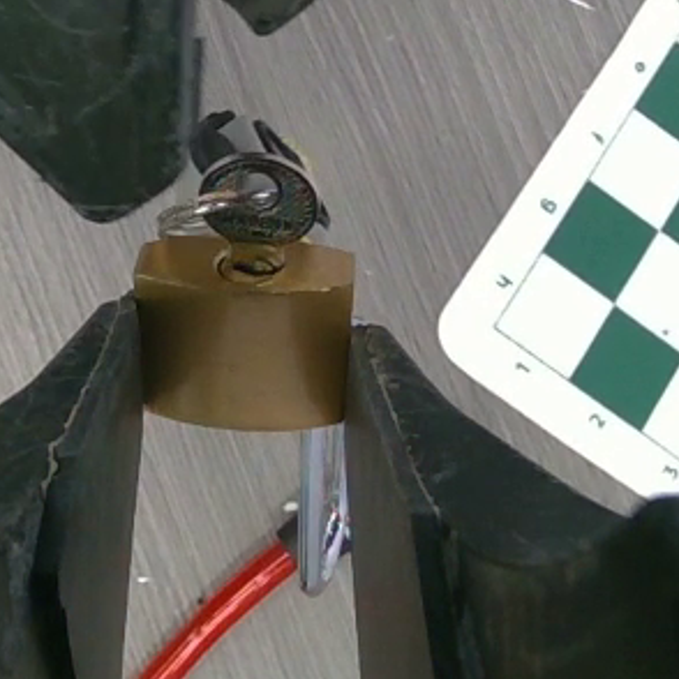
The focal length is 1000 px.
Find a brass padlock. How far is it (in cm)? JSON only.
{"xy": [245, 303], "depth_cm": 13.3}
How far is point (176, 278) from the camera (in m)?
0.135
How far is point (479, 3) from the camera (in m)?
0.420
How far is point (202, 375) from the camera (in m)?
0.139
